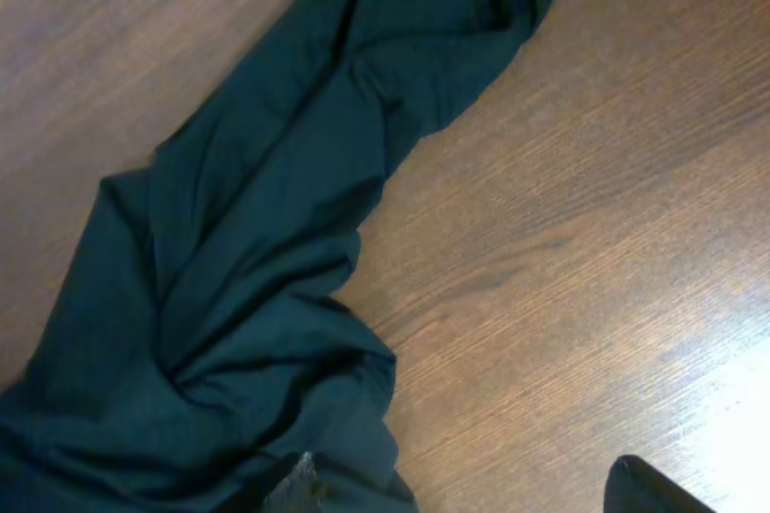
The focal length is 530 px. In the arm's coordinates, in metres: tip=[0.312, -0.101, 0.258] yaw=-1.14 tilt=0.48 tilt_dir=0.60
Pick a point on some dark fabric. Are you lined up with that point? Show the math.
Dark fabric: pixel (209, 371)
Where the gripper would land: (495, 357)
Offset right in the picture ≈ -0.199 m
Offset up in the picture ≈ -0.013 m
Picture right, in the arm's axes = (cos(yaw), sin(yaw)) = (cos(-1.14), sin(-1.14)) = (0.418, -0.909)
Picture up, in the arm's axes = (-sin(yaw), cos(yaw)) = (0.909, 0.418)
Move = offset right · picture right + offset up · picture up = -0.199 · (0.418, -0.909) + (-0.013) · (0.909, 0.418) = (-0.095, 0.175) m
Goal = tip + move = (0.312, -0.101) + (-0.095, 0.175) = (0.217, 0.074) m
Length of the move = √((-0.095)² + 0.175²) = 0.199 m
Lined up (within 0.02 m)? 0.199 ≥ 0.02, so no
